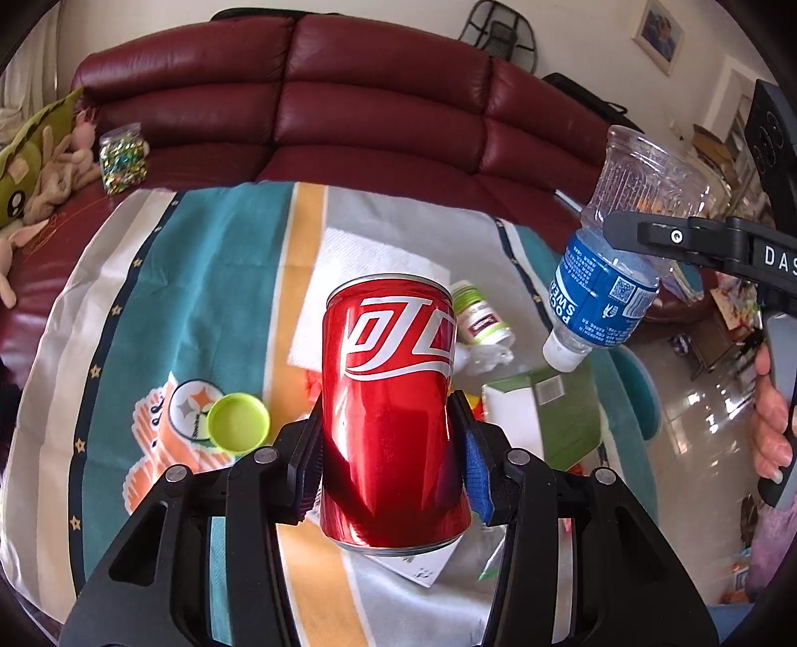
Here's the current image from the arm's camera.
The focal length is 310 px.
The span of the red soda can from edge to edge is 0.041 metres.
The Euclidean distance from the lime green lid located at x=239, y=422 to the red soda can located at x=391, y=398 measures 0.216 metres.
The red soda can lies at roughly 0.092 metres from the camera.
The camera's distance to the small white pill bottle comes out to 0.329 metres.
